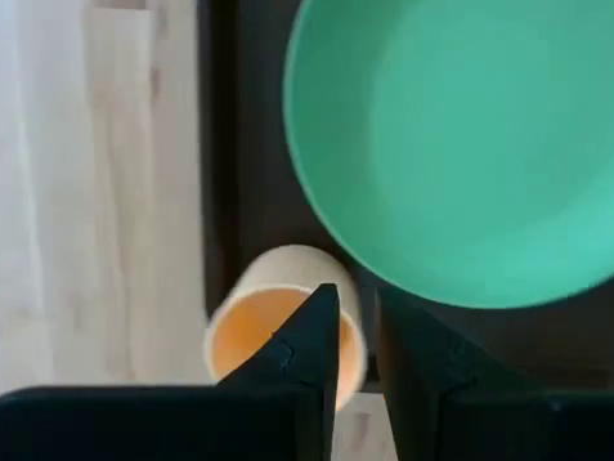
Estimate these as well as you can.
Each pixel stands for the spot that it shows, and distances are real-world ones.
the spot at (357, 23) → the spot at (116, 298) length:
26.1 centimetres.
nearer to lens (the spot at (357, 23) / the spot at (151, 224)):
The spot at (357, 23).
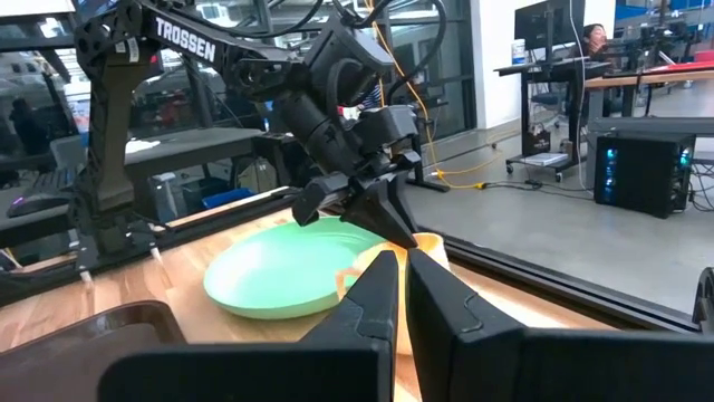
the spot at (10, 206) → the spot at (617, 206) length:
309.1 centimetres.
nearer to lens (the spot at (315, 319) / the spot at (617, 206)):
The spot at (315, 319).
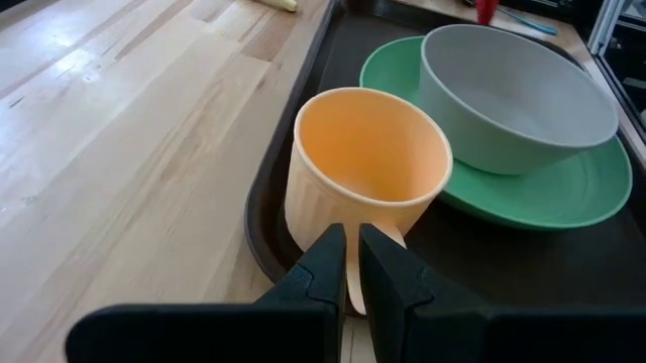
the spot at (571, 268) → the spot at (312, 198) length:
23.0 centimetres.
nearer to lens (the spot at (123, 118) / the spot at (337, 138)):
The spot at (337, 138).
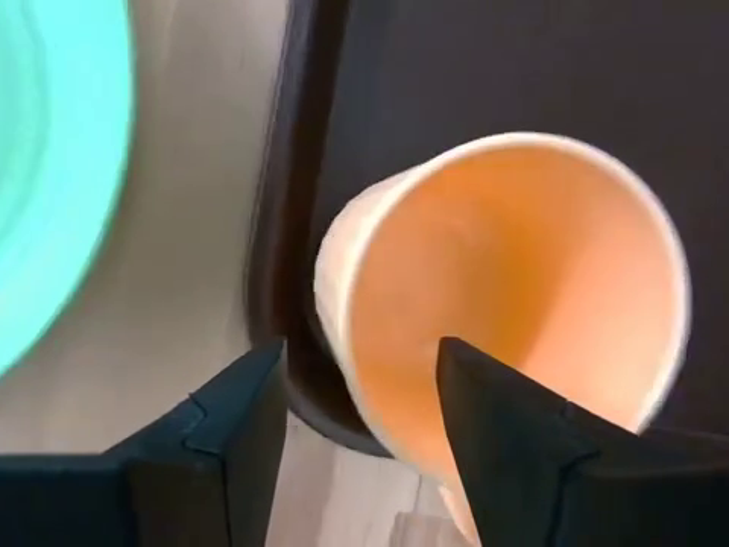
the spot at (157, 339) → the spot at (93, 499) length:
16.6 centimetres.
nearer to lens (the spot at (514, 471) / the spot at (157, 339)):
The spot at (514, 471).
